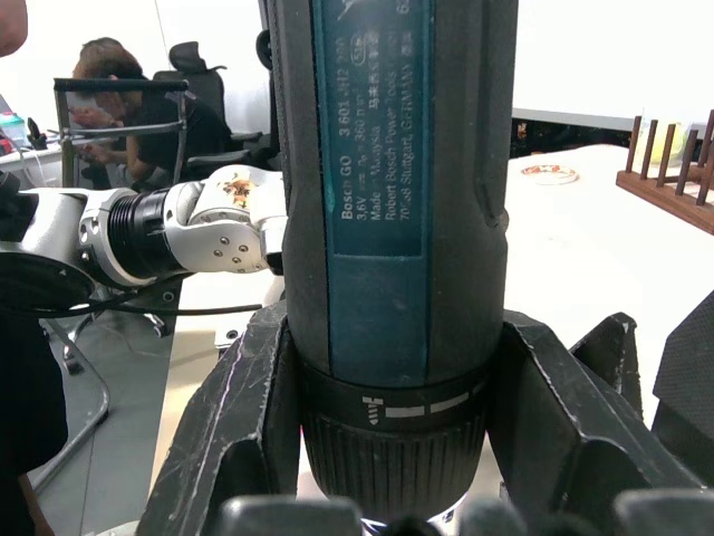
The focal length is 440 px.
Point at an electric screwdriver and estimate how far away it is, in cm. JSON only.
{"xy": [395, 97], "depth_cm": 5.7}
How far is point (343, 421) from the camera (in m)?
0.07
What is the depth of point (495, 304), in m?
0.07
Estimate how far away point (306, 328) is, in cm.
7.0
